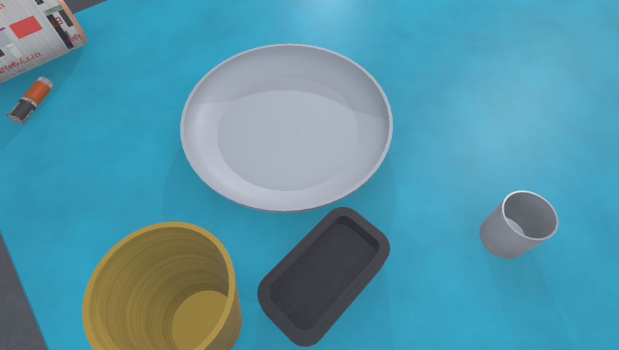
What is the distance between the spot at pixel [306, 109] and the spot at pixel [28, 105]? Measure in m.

~0.262 meters

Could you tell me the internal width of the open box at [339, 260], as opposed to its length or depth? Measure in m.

~0.040 meters

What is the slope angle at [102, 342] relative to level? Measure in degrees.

~82 degrees

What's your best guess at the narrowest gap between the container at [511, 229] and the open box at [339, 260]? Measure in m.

~0.079 meters

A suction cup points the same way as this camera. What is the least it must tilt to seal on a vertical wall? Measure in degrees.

~59 degrees

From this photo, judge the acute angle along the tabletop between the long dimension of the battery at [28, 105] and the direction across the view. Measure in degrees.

~76 degrees

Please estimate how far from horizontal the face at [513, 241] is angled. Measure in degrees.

~89 degrees

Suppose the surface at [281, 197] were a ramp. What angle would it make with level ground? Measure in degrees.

~21 degrees

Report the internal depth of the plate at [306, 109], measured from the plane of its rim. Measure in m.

~0.020 meters

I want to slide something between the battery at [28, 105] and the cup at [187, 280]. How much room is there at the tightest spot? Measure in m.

~0.233 meters

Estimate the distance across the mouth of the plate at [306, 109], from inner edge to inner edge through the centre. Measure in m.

~0.181 meters

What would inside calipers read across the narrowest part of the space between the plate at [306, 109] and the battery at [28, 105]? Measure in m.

~0.148 meters

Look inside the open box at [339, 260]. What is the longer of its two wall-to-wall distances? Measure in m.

~0.083 meters

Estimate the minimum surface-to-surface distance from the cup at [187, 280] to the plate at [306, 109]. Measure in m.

~0.057 meters

